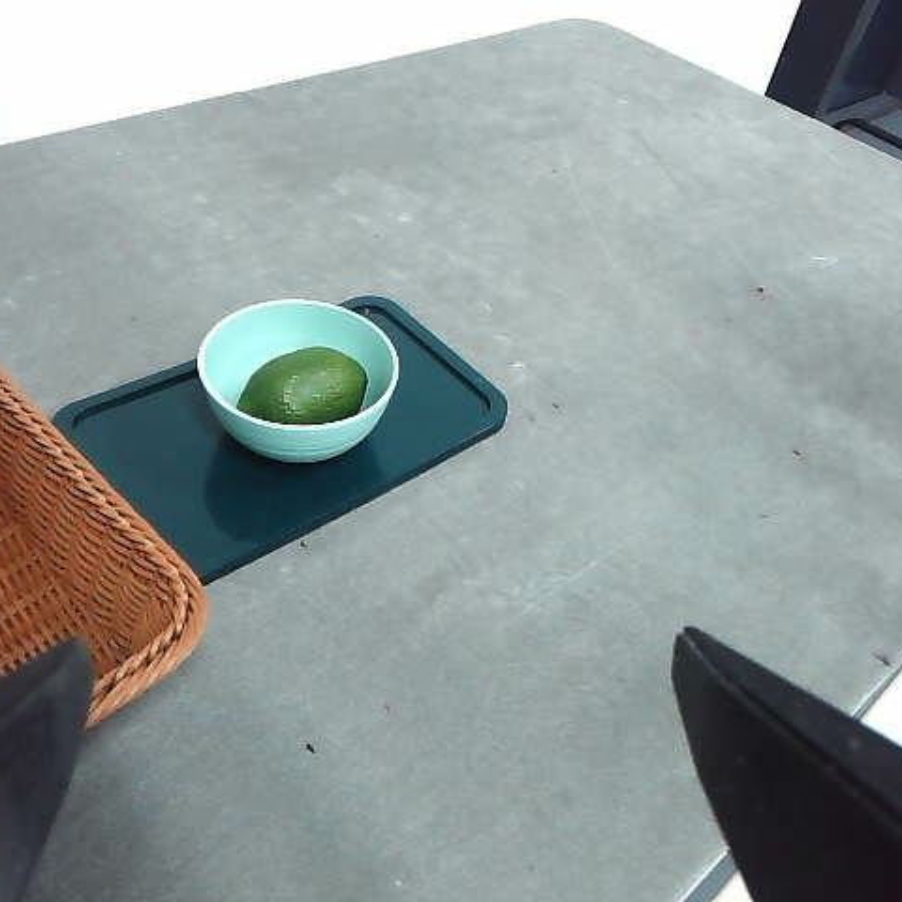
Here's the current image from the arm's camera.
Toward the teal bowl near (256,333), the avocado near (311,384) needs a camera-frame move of 4 cm to the left, 4 cm up and 4 cm forward.
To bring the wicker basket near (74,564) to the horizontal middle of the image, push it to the right.
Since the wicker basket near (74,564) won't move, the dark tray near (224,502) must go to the left in the image to meet it.
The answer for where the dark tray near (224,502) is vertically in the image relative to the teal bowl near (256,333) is down.
